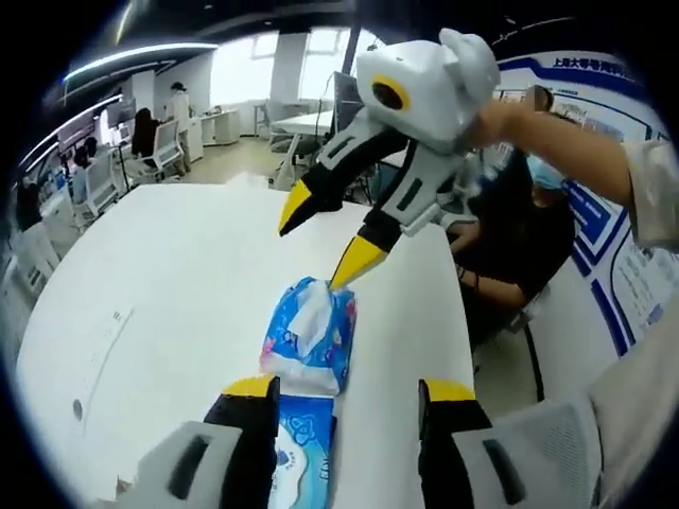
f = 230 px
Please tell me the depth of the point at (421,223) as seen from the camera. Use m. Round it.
Looks like 0.14m.
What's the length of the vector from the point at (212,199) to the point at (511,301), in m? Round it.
The distance is about 0.99m.
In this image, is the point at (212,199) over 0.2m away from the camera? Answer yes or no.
yes
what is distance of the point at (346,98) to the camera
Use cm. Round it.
Roughly 55cm from the viewpoint.
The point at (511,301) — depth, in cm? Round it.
62cm, roughly.
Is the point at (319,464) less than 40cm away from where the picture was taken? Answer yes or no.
yes
